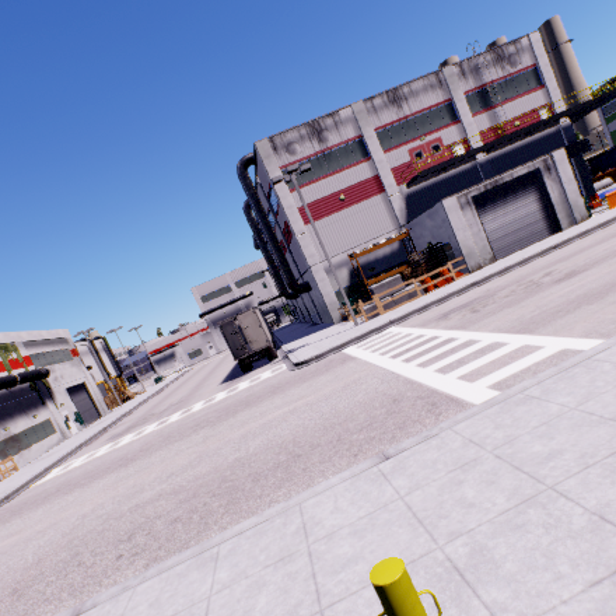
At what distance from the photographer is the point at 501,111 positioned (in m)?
37.1

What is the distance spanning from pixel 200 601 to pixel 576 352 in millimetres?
7682

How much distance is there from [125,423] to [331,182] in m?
24.4

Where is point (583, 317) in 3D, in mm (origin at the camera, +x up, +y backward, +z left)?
(-232, -10290, -6526)

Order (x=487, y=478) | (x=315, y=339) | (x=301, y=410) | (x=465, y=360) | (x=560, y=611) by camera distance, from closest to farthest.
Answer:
(x=560, y=611) < (x=487, y=478) < (x=465, y=360) < (x=301, y=410) < (x=315, y=339)

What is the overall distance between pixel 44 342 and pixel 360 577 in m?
51.4

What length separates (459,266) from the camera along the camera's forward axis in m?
29.3

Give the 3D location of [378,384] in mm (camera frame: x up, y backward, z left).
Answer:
(-2202, -12547, -2040)

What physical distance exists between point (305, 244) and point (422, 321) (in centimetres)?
1675

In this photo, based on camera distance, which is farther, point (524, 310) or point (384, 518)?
point (524, 310)

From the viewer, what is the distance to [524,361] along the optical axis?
358 inches

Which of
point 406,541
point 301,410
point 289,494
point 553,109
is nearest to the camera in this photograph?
point 406,541

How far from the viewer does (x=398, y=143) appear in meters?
36.3

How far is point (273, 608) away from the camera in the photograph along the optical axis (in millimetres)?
4439

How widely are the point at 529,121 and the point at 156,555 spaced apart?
4126 centimetres

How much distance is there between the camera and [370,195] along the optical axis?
35.8m

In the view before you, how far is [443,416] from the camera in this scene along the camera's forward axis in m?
8.15

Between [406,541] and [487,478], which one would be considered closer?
[406,541]

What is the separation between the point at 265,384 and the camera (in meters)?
22.3

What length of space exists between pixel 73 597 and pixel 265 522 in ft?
13.2

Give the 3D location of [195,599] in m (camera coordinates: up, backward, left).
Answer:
(-3.56, -5.27, 1.37)

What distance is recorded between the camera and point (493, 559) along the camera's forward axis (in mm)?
3739

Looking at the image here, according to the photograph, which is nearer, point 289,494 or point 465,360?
point 289,494
